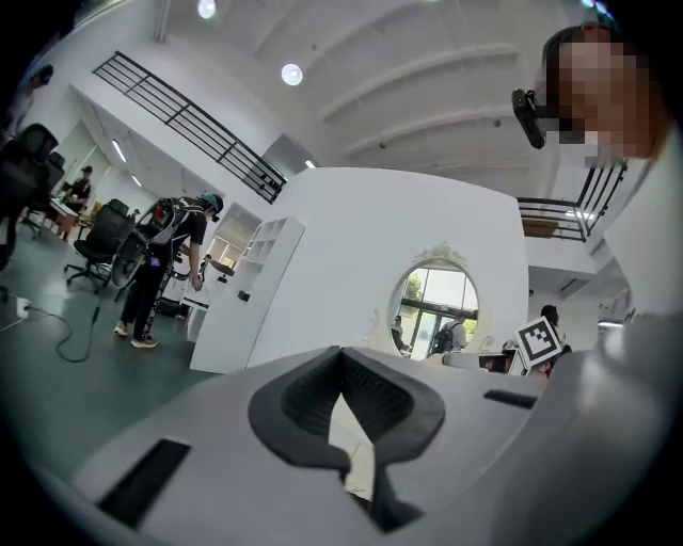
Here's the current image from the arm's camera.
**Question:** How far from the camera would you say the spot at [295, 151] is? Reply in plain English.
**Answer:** The spot at [295, 151] is at a depth of 4.44 m.

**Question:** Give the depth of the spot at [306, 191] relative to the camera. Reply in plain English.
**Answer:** The z-distance from the camera to the spot at [306, 191] is 2.62 m.

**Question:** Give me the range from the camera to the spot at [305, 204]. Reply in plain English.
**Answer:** Relative to the camera, the spot at [305, 204] sits at a depth of 2.35 m.

